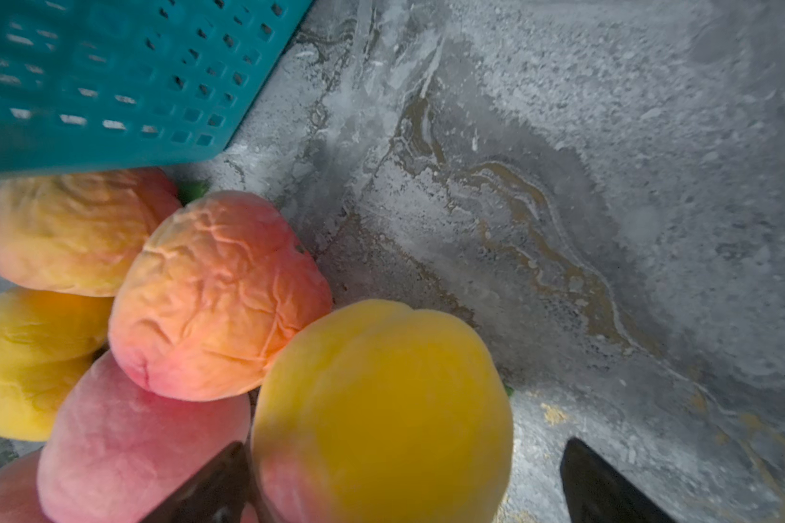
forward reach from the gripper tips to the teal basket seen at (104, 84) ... 2.2 in.
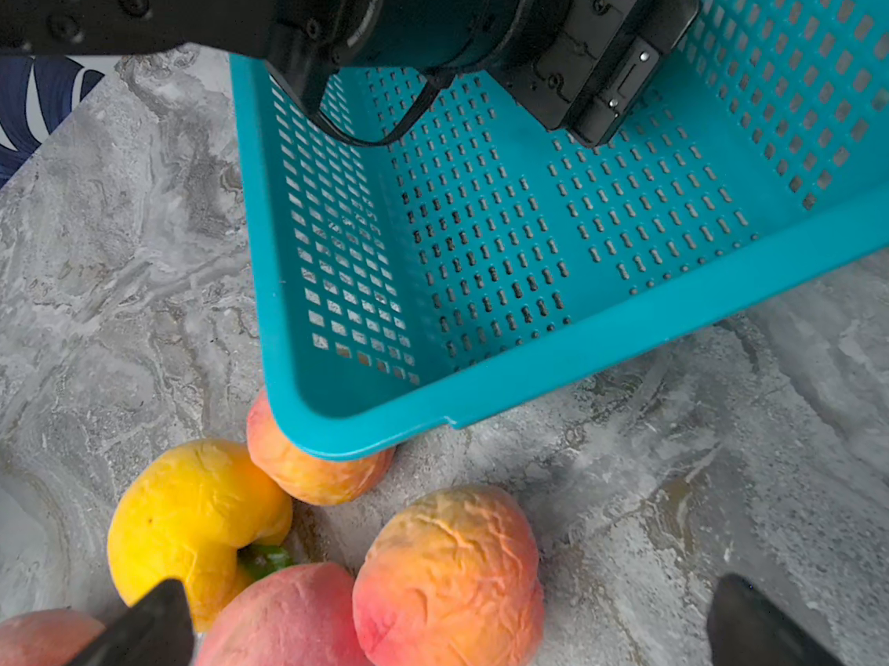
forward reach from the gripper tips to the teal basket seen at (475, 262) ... 8.7 in.
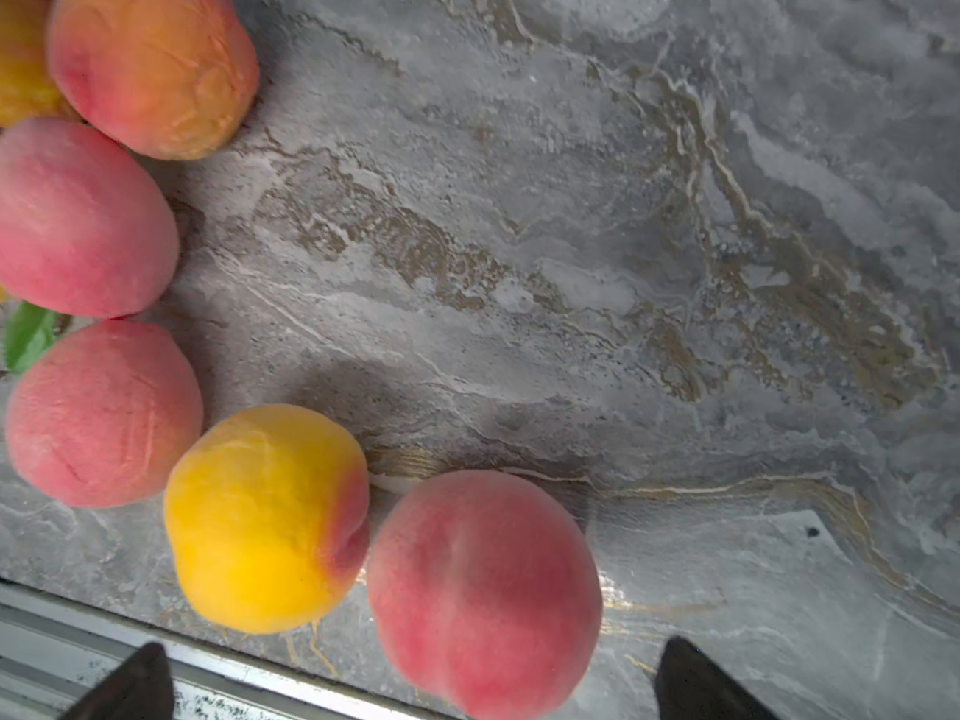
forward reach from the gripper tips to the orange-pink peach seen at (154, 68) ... 5.8 in.
